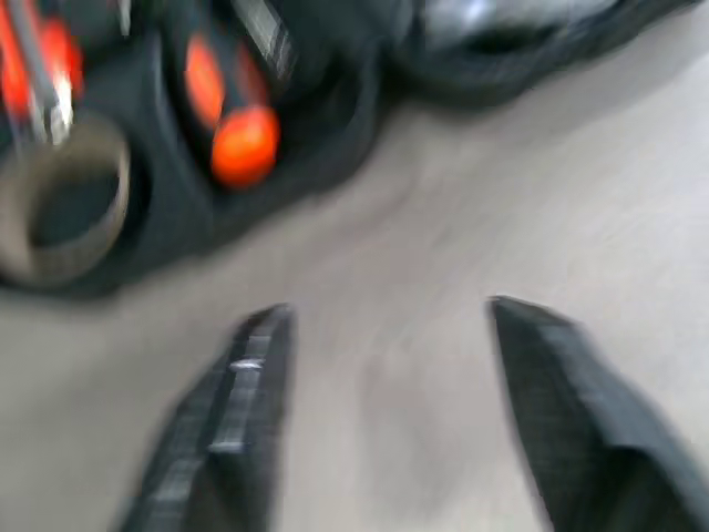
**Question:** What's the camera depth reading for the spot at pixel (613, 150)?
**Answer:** roughly 14.2 cm

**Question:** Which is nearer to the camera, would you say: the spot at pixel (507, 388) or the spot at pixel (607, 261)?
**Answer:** the spot at pixel (507, 388)

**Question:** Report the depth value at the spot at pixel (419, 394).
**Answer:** roughly 12.8 cm

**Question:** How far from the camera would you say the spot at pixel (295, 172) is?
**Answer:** roughly 13.9 cm

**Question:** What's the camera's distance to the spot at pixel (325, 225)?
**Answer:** roughly 14.7 cm

